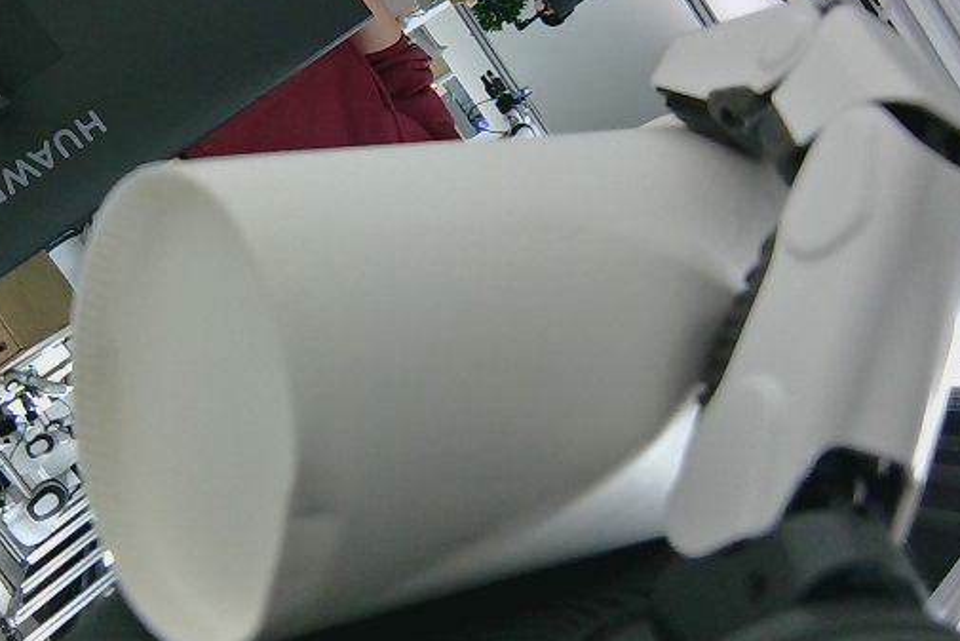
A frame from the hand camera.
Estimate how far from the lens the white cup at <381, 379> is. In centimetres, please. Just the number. 8.9
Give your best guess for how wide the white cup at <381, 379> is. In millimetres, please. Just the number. 53
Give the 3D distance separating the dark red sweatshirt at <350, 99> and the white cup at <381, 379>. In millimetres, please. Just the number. 1264
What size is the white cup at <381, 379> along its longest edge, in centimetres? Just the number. 7.8
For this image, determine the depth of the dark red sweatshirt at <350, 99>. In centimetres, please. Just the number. 132.7
